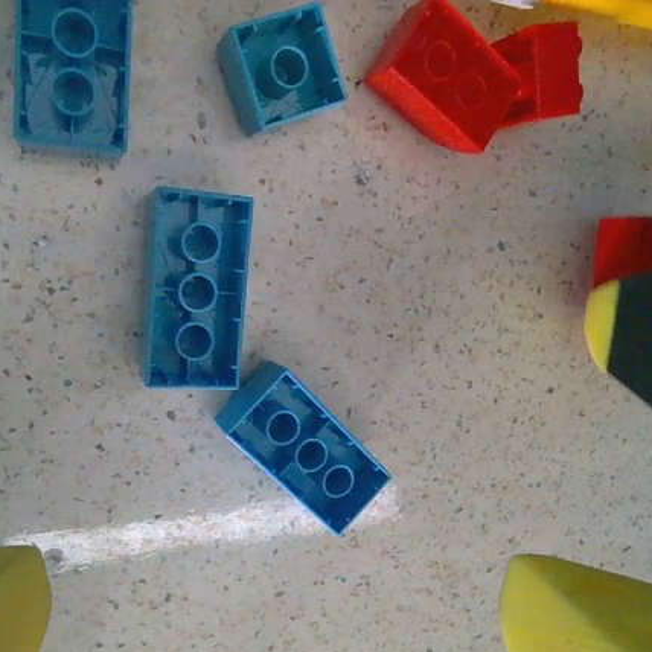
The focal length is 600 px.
In the camera's view, would moving the gripper a little to the right bring it sideways nearer to the studded red lego at pixel (636, 247)?
Yes
To get the studded red lego at pixel (636, 247) out of the picture by the longest sideways route, do I slide it right or left?
Left
